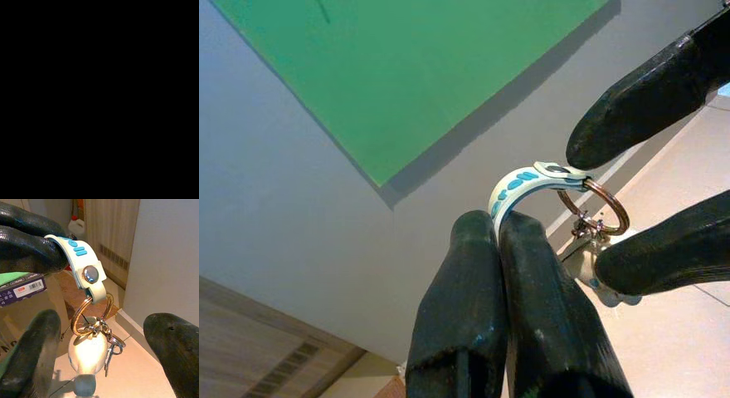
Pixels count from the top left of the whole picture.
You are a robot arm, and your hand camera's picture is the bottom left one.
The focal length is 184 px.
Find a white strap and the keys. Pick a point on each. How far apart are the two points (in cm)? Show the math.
White strap: pixel (81, 262), depth ≈ 8.4 cm
Keys: pixel (92, 349), depth ≈ 12.0 cm
Difference across the image ≈ 4.8 cm
Depth difference = 12.0 - 8.4 = 3.6 cm
Total distance = √(difference across the image² + depth difference²) = √(4.8² + 3.6²) = 6.0 cm
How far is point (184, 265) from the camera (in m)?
0.517
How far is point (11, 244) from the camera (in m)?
0.079
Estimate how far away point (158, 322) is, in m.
0.089
